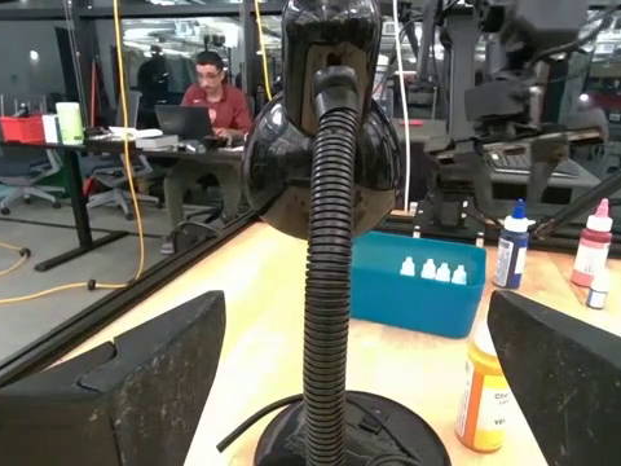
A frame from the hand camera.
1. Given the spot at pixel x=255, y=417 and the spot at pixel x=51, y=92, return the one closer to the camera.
Closer: the spot at pixel x=255, y=417
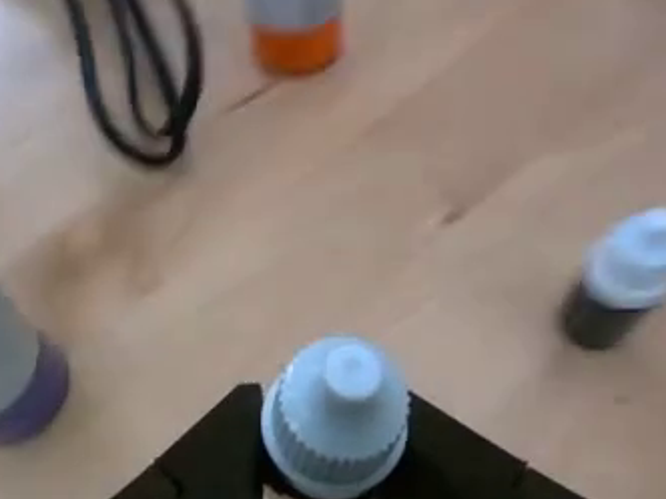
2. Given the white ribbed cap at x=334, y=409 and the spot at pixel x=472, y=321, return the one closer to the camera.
Closer: the white ribbed cap at x=334, y=409
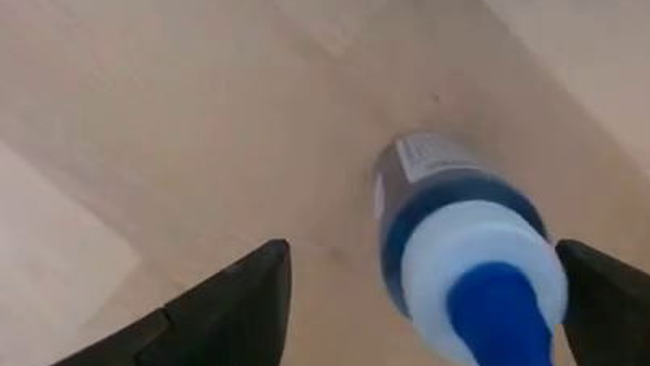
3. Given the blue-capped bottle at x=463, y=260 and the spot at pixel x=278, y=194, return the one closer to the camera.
Closer: the blue-capped bottle at x=463, y=260
